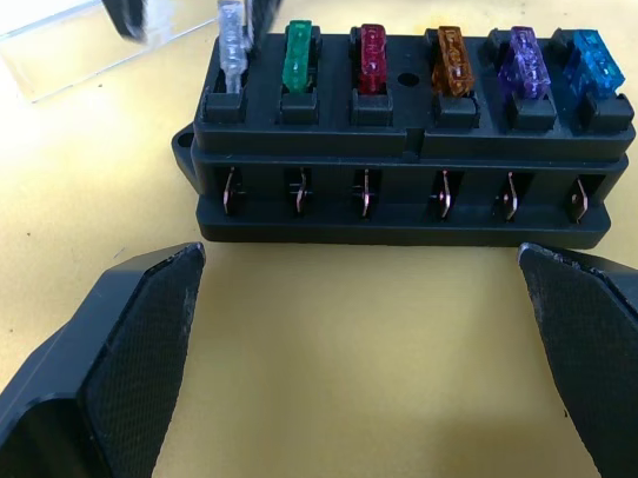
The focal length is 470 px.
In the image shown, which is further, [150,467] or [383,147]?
[383,147]

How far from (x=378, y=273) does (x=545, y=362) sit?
0.130ft

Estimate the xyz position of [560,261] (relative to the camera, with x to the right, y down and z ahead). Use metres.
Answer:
(0.045, 0.004, 0.087)

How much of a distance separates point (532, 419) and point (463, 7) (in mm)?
144

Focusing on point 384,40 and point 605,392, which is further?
point 384,40

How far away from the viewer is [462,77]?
0.095m

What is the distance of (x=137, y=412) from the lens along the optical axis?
6.9cm

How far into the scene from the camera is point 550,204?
4.25 inches

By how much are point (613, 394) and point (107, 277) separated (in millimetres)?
80

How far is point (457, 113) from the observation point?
0.304 feet

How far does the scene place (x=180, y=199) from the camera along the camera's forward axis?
11.9 centimetres

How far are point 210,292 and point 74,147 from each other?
0.061 meters

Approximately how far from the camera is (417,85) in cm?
10.2

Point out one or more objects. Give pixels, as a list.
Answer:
- clear cover (84, 22)

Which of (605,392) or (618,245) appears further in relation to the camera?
(618,245)

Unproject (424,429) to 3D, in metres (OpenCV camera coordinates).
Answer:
(0.020, 0.036, 0.090)

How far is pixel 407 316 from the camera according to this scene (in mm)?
104

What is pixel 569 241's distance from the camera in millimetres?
108
